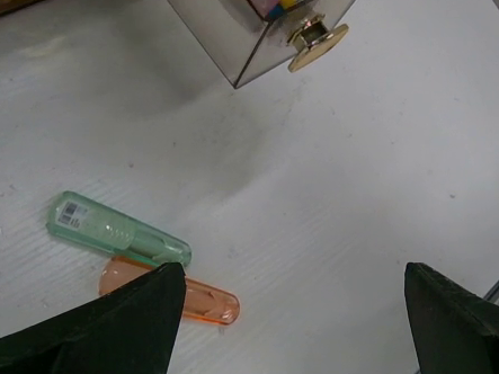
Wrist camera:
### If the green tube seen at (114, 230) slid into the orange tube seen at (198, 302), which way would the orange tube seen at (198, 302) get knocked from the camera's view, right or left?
right

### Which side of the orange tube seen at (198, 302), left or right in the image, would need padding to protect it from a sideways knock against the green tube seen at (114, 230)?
left

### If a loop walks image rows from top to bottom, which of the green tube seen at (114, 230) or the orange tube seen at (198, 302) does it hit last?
the orange tube

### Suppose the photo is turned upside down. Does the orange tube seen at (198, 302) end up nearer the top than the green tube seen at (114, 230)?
yes

